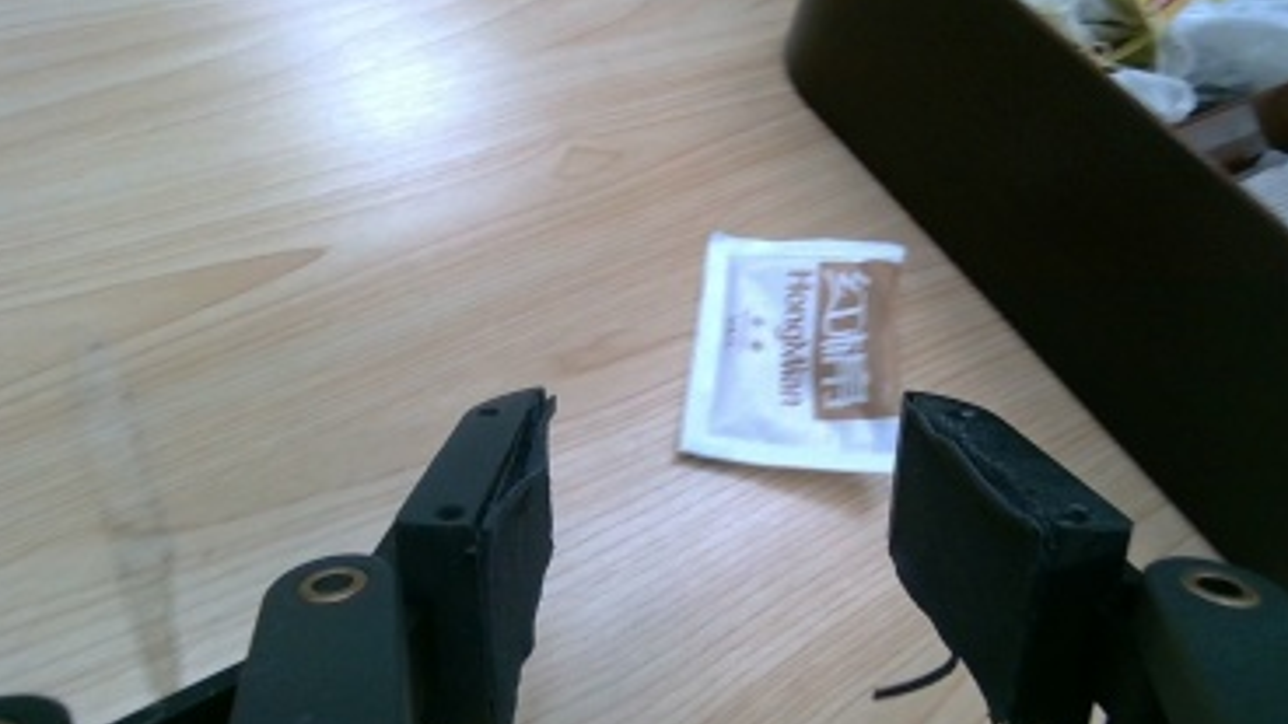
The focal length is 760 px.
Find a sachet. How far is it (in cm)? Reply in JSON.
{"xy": [799, 351], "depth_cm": 17.9}
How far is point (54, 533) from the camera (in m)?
0.139
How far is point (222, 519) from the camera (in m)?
0.145
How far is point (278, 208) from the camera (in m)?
0.185
